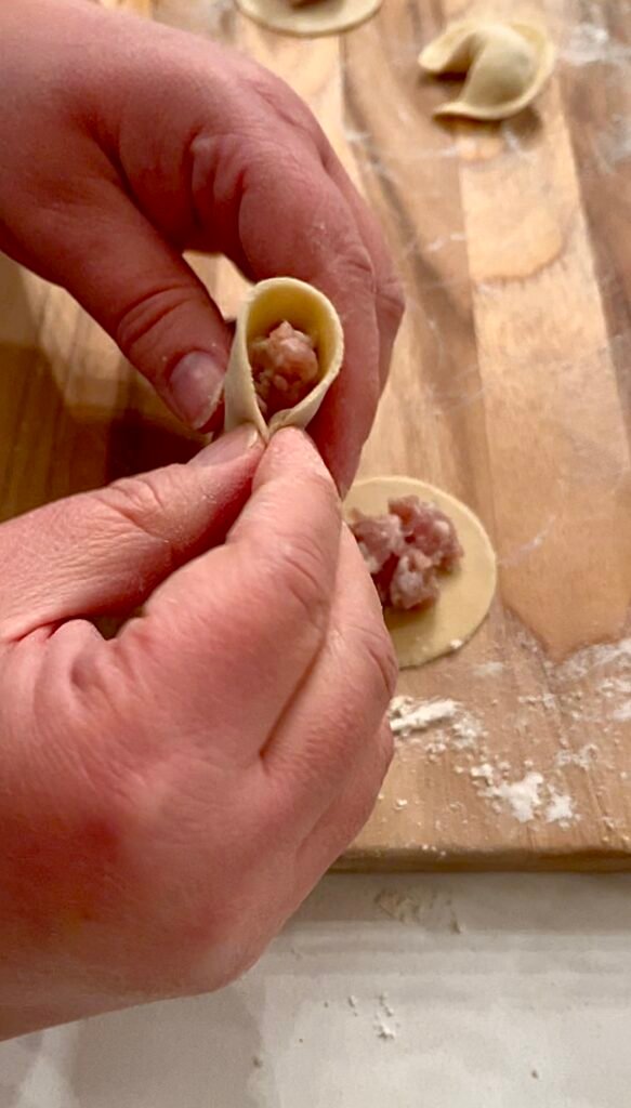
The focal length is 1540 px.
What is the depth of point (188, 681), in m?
0.34
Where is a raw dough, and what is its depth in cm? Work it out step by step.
Position in the image: (452, 585)
Endpoints: (410, 478), (455, 647)
Span in pixels = √((455 - 410)² + (647 - 478)²) = 175 px
Real span ≈ 5.5 cm
Distance = focal length × real span / span in pixels = 1540 × 5.5 / 175 = 48.4 cm
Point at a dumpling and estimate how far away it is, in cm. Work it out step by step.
Position in the image: (281, 356)
Endpoints: (260, 433), (304, 282)
Span in pixels = √((304 - 260)² + (433 - 282)²) = 157 px
Real span ≈ 4.1 cm
Distance = focal length × real span / span in pixels = 1540 × 4.1 / 157 = 40.2 cm
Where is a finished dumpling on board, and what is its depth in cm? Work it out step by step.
Position in the image: (490, 66)
Endpoints: (421, 67), (552, 62)
Span in pixels = √((552 - 421)² + (67 - 62)²) = 131 px
Real span ≈ 5.3 cm
Distance = focal length × real span / span in pixels = 1540 × 5.3 / 131 = 62.3 cm
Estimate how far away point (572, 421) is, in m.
0.53
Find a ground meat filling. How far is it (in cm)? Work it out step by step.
Position in the image: (407, 551)
Endpoints: (397, 498), (418, 607)
Span in pixels = √((418 - 397)² + (607 - 498)²) = 111 px
Real span ≈ 3.5 cm
Distance = focal length × real span / span in pixels = 1540 × 3.5 / 111 = 48.6 cm
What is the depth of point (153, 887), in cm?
33.7
